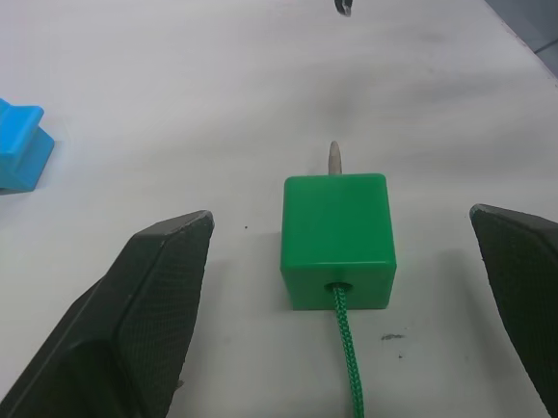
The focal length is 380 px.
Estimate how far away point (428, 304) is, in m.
0.108
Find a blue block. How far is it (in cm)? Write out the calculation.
Pixel: (26, 145)
Edges: (26, 106), (26, 190)
Span in the image = 190 − 106 = 84 px
Actual span ≈ 3.4 cm
Depth = focal length × actual span ÷ span in the image = 380 × 3.4 ÷ 84 = 15.4 cm
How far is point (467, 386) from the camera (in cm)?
9.3
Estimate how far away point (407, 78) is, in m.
0.178
